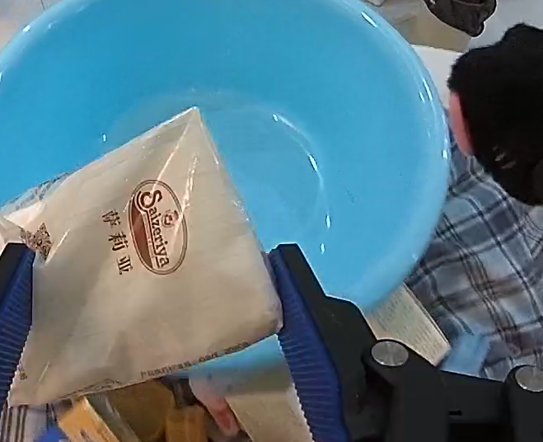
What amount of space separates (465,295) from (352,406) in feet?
1.060

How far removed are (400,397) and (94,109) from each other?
1.173 ft

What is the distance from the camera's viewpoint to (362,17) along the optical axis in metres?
0.334

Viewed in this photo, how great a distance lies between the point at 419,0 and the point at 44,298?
170.7 centimetres

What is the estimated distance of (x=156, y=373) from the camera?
11.2 cm

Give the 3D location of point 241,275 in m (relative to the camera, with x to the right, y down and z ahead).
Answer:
(-0.006, 0.012, 0.112)

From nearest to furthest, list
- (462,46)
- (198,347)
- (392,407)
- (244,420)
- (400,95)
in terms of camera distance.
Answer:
(392,407) → (198,347) → (244,420) → (400,95) → (462,46)

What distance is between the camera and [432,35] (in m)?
1.374

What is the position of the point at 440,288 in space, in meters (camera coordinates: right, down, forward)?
(0.130, 0.054, 0.371)

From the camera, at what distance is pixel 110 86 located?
37.9 centimetres

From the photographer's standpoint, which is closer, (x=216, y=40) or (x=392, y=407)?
(x=392, y=407)

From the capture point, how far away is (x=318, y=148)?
1.340 feet

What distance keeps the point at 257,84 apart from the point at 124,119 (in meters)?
0.116

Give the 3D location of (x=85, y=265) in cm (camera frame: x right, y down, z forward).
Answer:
(-4.2, 1.1, 11.1)

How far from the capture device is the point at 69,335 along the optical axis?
10.9 centimetres

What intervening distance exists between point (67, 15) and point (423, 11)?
1299 mm

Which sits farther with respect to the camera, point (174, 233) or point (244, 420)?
point (244, 420)

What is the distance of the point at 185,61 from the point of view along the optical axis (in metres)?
0.402

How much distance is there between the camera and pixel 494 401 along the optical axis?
0.080 m

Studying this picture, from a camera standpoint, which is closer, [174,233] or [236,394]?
[174,233]

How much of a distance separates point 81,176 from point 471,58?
108 mm

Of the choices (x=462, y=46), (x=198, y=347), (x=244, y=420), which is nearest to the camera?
(x=198, y=347)

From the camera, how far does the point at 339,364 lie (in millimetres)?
85
